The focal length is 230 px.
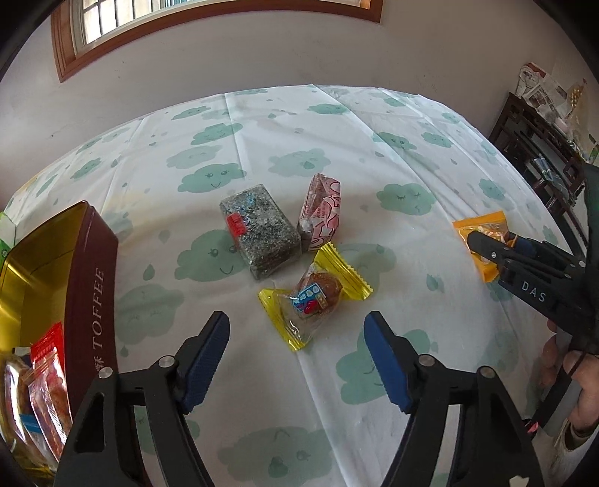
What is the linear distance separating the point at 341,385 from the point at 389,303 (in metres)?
0.064

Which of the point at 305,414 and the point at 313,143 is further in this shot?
the point at 313,143

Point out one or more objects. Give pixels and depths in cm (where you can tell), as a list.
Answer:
- pink wrapped snack [322, 210]: 14.6 cm
- packet [483, 229]: 15.9 cm
- grey speckled block [258, 236]: 13.9 cm
- dark red toffee tin [90, 285]
- yellow-wrapped candy [315, 296]: 12.4 cm

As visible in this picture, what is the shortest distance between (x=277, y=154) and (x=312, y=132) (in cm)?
6.8

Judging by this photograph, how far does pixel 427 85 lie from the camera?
95.8 cm

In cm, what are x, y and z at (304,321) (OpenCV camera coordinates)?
(0.4, 3.7, 12.5)

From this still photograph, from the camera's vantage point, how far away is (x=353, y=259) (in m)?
0.164

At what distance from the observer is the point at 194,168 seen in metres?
0.215

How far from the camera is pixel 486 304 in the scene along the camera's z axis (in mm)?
146

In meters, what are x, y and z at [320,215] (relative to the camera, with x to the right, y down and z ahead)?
(0.014, -0.025, 0.145)

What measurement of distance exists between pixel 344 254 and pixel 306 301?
58 millimetres

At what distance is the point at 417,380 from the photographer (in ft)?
0.208

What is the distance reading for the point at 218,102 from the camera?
32.3 cm

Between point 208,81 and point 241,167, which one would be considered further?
point 208,81

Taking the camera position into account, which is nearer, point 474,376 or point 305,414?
point 474,376

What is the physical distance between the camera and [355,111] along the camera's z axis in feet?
1.017

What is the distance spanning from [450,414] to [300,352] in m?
0.116

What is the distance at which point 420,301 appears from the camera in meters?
0.148
